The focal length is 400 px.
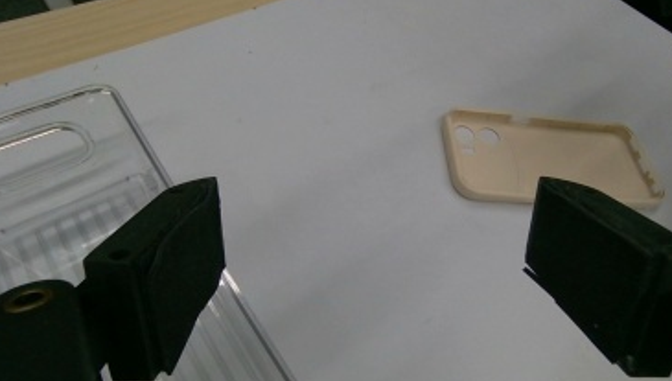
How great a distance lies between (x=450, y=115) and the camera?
0.317 meters

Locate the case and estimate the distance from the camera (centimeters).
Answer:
[551,161], 31.3 centimeters

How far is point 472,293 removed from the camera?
244 millimetres

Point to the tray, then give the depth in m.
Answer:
[52, 181], 0.249 m

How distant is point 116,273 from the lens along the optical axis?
0.213 feet

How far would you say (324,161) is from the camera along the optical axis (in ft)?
0.934

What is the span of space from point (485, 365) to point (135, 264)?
0.700ft

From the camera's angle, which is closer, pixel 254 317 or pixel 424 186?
pixel 254 317

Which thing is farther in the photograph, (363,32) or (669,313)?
(363,32)

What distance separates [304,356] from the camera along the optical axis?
0.212 m

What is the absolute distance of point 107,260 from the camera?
66 millimetres

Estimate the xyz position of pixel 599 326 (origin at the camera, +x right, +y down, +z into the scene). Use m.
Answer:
(0.052, 0.027, 0.076)

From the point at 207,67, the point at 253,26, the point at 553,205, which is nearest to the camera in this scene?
the point at 553,205

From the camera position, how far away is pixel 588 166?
0.315m

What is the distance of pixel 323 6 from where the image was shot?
38.1cm

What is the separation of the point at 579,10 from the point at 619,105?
14.9 cm

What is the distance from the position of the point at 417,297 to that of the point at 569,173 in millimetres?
171

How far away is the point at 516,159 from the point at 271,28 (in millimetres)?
235

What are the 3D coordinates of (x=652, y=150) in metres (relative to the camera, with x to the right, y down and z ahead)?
(0.276, -0.035, 0.336)
